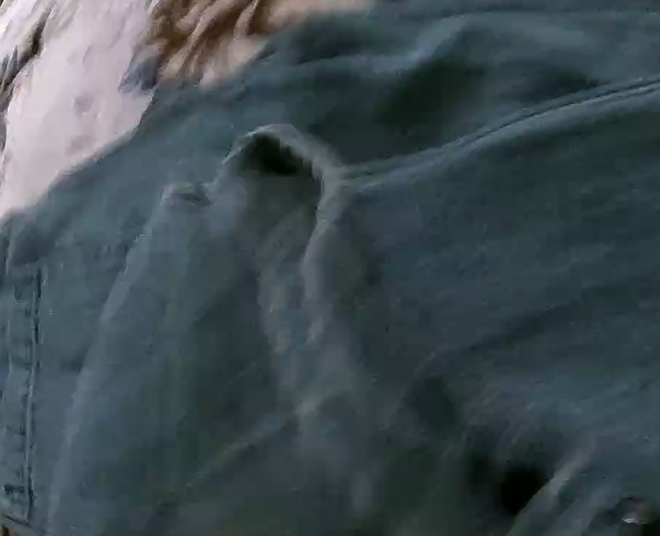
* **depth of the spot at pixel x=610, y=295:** 3.2 inches
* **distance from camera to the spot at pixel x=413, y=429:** 3.5 inches
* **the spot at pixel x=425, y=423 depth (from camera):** 3.5 inches
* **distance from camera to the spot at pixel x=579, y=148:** 3.5 inches
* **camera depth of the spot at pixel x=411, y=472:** 3.4 inches
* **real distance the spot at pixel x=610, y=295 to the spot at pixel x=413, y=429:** 2.0 inches
